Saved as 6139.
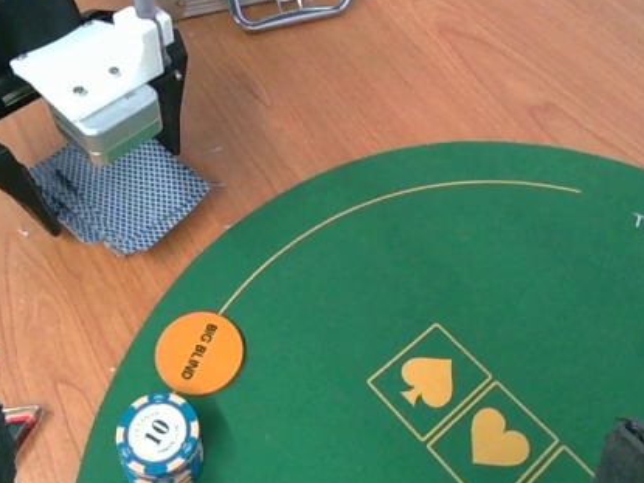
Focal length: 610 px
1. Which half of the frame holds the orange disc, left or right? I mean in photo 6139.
left
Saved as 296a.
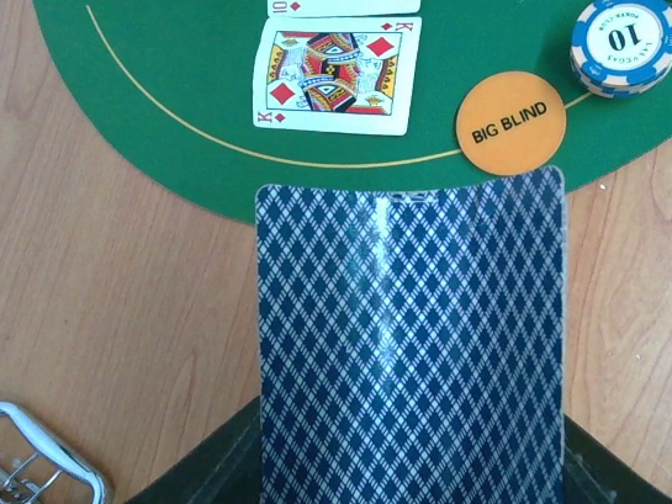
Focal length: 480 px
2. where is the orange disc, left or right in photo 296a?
right
